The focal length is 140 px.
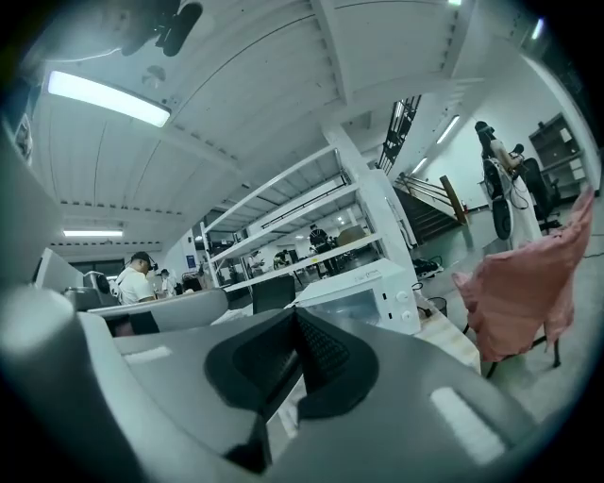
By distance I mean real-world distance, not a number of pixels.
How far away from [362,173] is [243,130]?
5.463ft

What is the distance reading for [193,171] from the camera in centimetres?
182.8

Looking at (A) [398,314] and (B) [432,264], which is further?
(B) [432,264]

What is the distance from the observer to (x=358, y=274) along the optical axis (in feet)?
1.939

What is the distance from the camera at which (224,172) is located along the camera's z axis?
2175mm

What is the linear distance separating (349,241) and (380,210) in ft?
1.798

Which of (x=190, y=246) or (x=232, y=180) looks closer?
(x=232, y=180)

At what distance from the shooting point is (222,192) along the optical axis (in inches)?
94.78

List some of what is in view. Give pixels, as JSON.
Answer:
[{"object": "microwave", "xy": [363, 292]}]

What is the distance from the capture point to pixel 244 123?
1.485 m

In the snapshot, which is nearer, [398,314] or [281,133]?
[398,314]

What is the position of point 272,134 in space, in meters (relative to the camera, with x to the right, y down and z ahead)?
(-0.429, -1.598, 1.837)

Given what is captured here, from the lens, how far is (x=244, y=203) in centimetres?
147.0

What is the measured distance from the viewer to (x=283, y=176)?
127.7 cm

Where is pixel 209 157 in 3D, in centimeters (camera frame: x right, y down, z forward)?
(-123.9, -112.6, 156.8)

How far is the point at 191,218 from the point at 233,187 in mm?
1475

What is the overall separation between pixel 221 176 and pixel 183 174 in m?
0.662

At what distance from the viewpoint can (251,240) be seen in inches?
56.53
